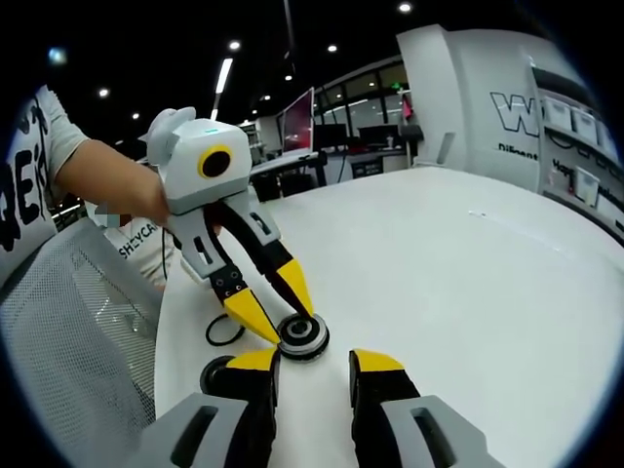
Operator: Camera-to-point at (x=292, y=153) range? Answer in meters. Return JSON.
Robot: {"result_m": 0.728}
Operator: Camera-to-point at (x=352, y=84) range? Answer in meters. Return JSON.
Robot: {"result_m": 2.786}
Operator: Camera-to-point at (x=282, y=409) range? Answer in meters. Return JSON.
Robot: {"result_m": 0.109}
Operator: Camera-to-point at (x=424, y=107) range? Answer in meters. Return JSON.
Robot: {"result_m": 1.577}
